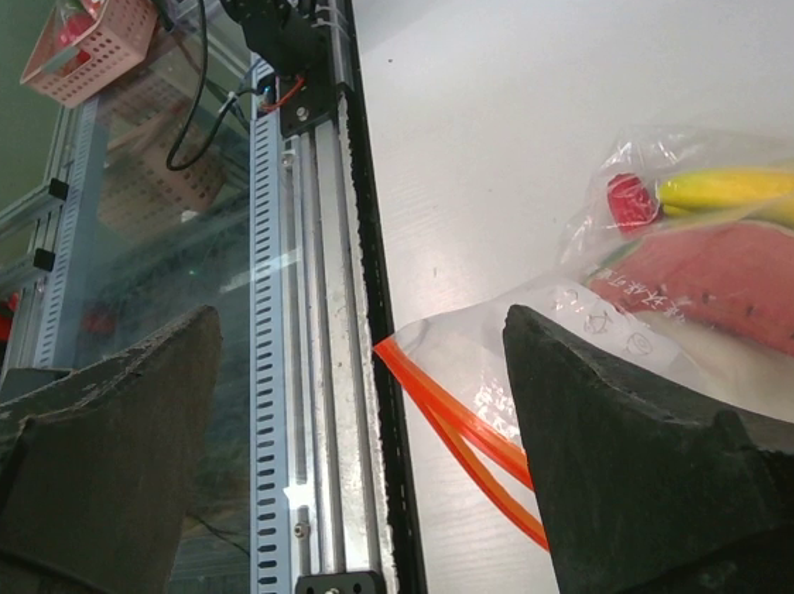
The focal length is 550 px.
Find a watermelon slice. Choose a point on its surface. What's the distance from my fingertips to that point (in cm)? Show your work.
Where the fingertips would meet: at (360, 317), depth ≈ 14.9 cm
Watermelon slice: at (738, 277), depth ≈ 27.8 cm
Ahead = object depth − fingertip depth = 27.8 − 14.9 = 12.9 cm
Right of the fingertips ≈ 19.0 cm
Down from the fingertips ≈ -0.6 cm
Distance = √(ahead² + right² + down²) = √(12.9² + 19.0² + (-0.6)²) = 23.0 cm
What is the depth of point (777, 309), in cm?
27.0
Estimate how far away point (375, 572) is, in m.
0.379
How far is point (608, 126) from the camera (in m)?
0.407
